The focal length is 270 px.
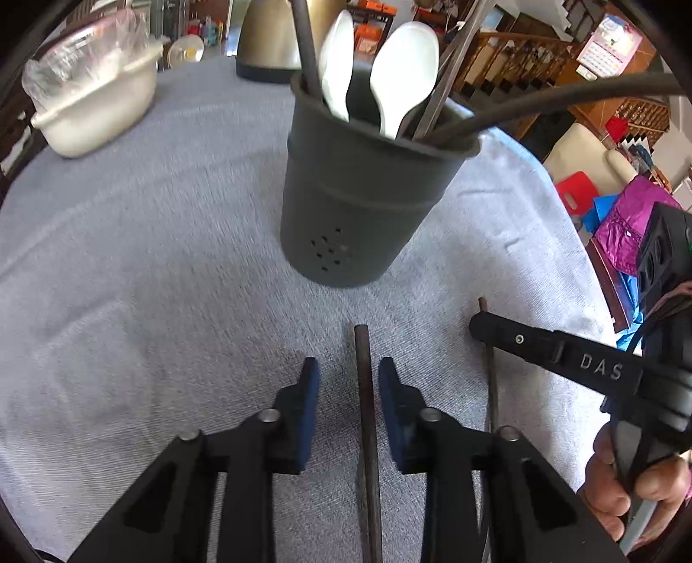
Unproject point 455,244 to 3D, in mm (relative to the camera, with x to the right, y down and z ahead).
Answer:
(88, -42, 198)

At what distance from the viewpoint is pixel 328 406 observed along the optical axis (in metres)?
0.126

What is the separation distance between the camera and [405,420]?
79 mm

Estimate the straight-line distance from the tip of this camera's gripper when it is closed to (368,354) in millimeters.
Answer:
15

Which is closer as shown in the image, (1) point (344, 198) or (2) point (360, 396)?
(1) point (344, 198)

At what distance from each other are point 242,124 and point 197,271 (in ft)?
0.560

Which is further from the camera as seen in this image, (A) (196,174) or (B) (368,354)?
(A) (196,174)

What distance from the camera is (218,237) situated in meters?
0.150

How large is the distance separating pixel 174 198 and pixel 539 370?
31.2 centimetres

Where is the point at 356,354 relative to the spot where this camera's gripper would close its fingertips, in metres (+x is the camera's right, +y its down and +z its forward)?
(0.006, -0.005, 0.009)

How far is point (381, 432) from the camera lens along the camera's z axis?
125 millimetres

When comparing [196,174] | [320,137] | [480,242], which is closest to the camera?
[320,137]

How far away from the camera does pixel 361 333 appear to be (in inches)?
5.58

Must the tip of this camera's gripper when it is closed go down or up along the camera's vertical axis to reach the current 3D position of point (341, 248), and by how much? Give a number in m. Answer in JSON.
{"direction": "up", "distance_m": 0.057}

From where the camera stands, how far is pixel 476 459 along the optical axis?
63mm

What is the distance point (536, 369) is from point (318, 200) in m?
0.203

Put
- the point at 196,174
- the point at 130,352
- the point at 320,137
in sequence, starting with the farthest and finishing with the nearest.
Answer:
the point at 196,174 > the point at 130,352 > the point at 320,137

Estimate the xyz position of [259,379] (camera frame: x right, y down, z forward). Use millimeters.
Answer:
(-43, 41, 123)

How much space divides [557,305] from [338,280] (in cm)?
23.0

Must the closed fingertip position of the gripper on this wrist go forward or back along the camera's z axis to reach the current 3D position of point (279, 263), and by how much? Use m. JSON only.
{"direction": "forward", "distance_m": 0.023}

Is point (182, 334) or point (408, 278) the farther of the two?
point (408, 278)

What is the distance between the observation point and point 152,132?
18.0 cm

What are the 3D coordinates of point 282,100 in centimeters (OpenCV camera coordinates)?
(-7.4, -23.2, 24.3)

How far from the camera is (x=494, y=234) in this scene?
22.1 cm

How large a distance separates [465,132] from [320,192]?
2.27 inches

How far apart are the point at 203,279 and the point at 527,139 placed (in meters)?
2.444

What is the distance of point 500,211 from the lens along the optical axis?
243mm
